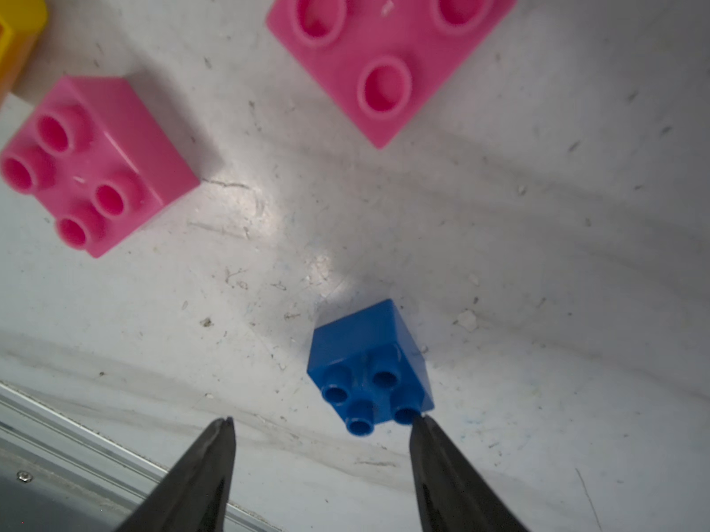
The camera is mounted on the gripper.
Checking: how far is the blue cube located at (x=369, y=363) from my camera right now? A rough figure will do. It's 9 centimetres away.
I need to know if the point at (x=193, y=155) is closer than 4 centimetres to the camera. No
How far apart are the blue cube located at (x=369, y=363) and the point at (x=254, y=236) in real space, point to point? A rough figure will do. Best guess: 5 centimetres.
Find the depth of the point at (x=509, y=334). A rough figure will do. About 11 centimetres from the camera.
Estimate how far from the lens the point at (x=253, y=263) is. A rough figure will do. It's roughly 10 centimetres from the lens.
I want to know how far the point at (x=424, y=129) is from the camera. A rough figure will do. I'd say 8 centimetres.
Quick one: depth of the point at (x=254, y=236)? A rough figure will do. Roughly 9 centimetres.
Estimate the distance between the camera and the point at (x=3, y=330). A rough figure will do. Its depth is about 12 centimetres.
